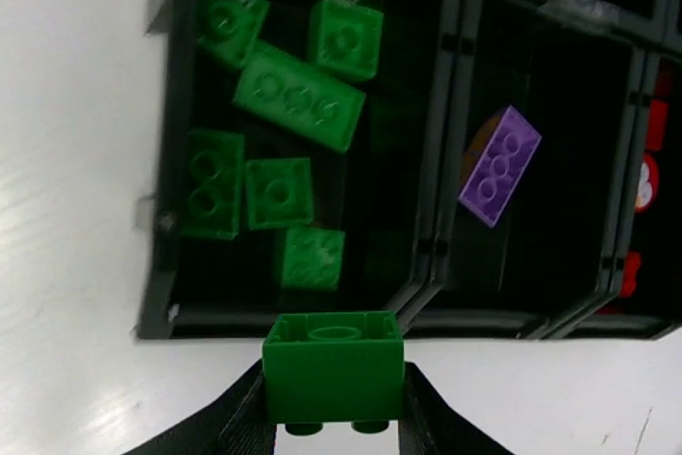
Input: check: width of the small green plastic brick seen at (281, 87) < 6.3 cm?
a. Yes
b. No
Output: a
Input: How far away does the small green plastic brick seen at (281, 87) sit from the point where this was shot?
a. 16 cm
b. 78 cm
c. 27 cm
d. 46 cm
Output: c
Input: The small green lego seen at (234, 12) is how far from the small green plastic brick seen at (281, 87)?
a. 6 cm
b. 4 cm
Output: b
Input: Determine the length of the small green plastic brick seen at (281, 87).
a. 1 cm
b. 6 cm
c. 3 cm
Output: b
Input: Which one is less deep in the scene, the black tray seen at (211, 287) or the small green lego seen at (234, 12)?
a. the black tray
b. the small green lego
Output: b
